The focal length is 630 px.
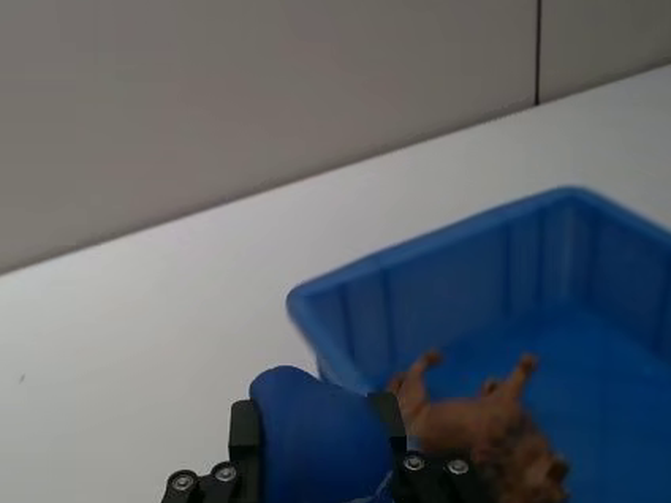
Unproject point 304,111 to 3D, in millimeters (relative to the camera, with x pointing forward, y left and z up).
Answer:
(524, 27, 119)

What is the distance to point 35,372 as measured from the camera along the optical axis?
0.364 m

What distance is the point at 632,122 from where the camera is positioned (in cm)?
56.1

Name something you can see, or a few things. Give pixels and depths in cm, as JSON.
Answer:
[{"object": "small blue ball", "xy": [318, 462], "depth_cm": 15.1}]

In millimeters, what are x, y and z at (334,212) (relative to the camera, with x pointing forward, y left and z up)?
(486, 1, 30)

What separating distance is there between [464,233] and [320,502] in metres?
0.193

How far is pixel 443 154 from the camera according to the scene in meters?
0.550

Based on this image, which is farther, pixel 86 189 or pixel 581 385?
pixel 86 189

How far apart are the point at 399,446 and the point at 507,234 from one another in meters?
0.190

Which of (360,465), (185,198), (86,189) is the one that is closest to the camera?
(360,465)

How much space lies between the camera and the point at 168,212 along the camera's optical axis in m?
0.511

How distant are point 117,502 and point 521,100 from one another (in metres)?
0.506

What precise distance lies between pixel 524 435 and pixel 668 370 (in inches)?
4.04

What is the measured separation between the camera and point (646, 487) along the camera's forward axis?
0.270 meters

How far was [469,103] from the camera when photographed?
59.1 centimetres

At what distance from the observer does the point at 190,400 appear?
33.6 cm

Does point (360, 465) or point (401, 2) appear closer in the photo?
point (360, 465)

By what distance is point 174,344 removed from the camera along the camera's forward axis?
14.79 inches
